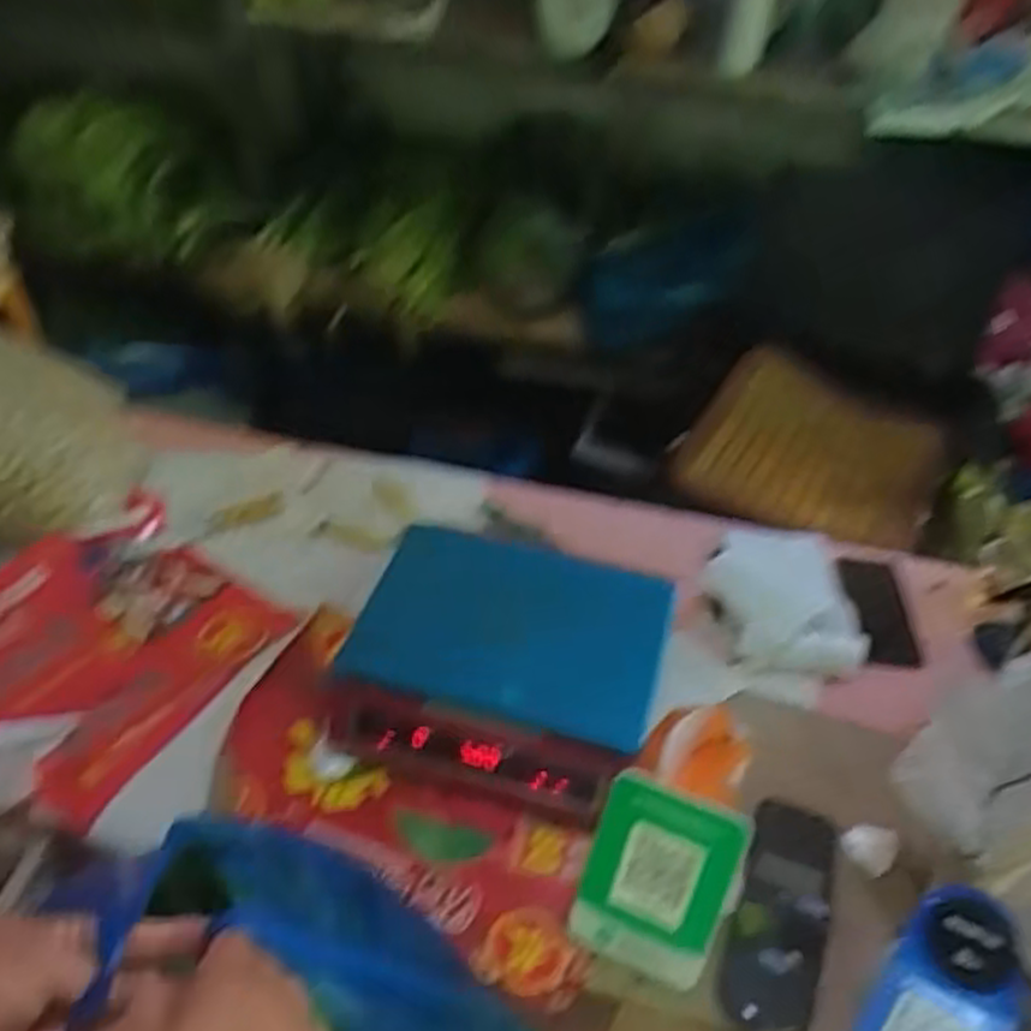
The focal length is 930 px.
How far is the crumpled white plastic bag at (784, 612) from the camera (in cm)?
107.2
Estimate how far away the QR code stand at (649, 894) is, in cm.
76.7
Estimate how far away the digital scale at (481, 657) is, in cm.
94.5
